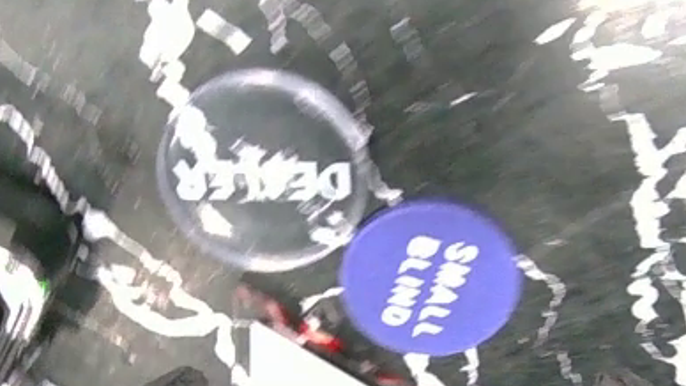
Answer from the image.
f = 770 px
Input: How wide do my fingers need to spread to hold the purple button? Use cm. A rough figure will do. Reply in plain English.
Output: About 5 centimetres across.
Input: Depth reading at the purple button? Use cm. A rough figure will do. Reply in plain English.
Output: That's 20 centimetres.
